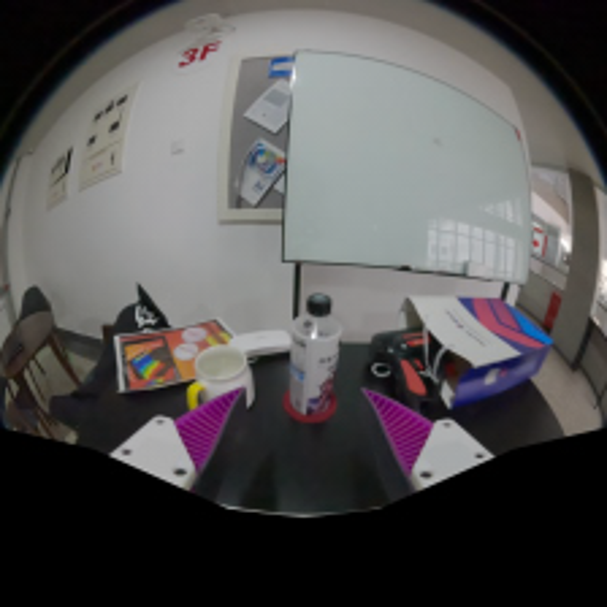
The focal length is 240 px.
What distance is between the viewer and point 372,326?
1.376 metres

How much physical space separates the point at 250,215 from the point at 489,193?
1121mm

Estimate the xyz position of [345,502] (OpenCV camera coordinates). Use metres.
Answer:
(0.051, 0.248, 0.208)

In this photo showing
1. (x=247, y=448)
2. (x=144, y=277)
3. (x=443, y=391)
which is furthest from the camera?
(x=144, y=277)

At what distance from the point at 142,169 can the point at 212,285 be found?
86.3 centimetres

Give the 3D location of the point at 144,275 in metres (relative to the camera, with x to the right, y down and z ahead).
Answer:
(-0.985, -0.172, 1.222)

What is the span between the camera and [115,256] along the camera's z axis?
3.799ft

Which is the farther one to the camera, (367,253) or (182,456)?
(367,253)

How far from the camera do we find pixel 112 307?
1.305 meters

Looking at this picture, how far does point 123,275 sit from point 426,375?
66.09 inches

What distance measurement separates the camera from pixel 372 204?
70.3 cm

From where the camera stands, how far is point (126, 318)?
59.8 cm

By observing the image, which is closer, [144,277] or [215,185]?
[215,185]

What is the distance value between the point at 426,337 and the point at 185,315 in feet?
4.354

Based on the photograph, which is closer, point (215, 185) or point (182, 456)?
point (182, 456)

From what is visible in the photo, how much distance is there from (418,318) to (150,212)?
140.1 centimetres

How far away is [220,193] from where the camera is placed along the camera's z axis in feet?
3.443

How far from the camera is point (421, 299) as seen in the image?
1.790 feet

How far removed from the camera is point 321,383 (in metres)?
0.312

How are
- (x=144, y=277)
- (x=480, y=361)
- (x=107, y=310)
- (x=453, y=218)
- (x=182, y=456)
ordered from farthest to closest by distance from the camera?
(x=107, y=310) → (x=144, y=277) → (x=453, y=218) → (x=480, y=361) → (x=182, y=456)

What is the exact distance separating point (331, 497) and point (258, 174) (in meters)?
1.205

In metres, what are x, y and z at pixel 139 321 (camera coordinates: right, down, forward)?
(-0.504, 0.056, 0.597)

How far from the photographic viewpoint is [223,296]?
1286 mm
